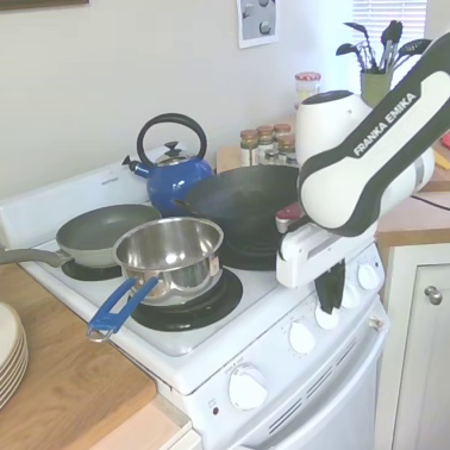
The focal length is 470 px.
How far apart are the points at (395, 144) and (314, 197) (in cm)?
10.6
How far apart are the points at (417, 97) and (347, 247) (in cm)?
33.6
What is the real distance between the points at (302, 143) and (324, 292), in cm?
25.8
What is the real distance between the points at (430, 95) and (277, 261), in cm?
32.5
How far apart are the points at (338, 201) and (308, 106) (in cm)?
15.7
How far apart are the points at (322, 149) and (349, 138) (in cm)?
12.6
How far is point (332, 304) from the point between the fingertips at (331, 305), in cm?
2.0
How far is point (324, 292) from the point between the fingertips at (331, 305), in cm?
3.5
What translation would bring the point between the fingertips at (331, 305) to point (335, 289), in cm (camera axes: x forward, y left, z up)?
-2.7, 0.1, 3.1
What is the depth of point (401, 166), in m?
0.44
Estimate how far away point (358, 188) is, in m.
0.47
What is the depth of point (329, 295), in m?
0.72
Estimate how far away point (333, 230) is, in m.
0.52
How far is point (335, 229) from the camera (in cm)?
51.0
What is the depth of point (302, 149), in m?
0.62
